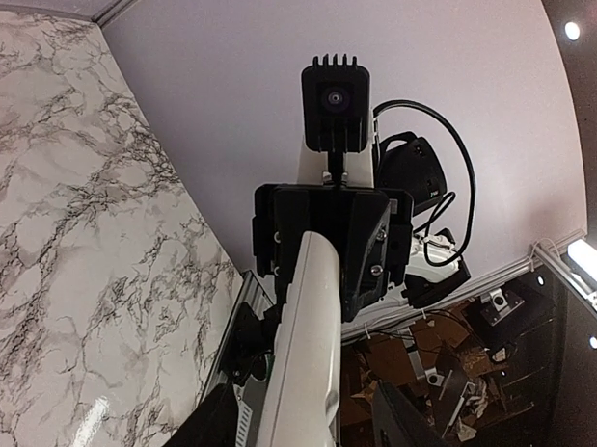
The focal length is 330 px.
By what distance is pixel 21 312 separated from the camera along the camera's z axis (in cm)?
24.6

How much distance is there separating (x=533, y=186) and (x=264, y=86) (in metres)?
0.68

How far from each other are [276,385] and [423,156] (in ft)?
0.75

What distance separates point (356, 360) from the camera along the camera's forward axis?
2122mm

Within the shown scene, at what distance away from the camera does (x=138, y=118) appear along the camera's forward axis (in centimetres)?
59.6

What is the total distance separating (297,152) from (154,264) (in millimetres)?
372

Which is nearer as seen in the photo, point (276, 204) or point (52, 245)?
point (276, 204)

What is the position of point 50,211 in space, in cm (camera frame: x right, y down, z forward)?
(-31.4, -1.7, 33.1)

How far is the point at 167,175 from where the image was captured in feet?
2.07

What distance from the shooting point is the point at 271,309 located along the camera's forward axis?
0.60m

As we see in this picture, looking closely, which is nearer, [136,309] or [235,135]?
[136,309]

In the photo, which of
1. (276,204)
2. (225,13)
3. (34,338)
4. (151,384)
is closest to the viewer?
(276,204)

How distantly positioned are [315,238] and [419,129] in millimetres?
595

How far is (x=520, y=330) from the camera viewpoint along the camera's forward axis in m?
0.66

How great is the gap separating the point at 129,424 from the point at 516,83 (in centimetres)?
93.6

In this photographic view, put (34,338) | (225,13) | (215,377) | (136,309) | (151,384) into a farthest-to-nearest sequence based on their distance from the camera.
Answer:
(225,13) > (215,377) > (136,309) > (151,384) > (34,338)

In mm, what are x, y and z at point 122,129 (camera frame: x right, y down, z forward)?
(-329, -178, 535)

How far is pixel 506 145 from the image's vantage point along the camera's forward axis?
2.084ft

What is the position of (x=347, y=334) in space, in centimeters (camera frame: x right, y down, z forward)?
(13.0, 29.4, 82.2)

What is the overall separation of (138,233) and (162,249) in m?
0.06

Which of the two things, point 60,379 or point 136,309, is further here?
point 136,309

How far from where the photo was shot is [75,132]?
1.361 feet

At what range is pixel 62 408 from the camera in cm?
23.8
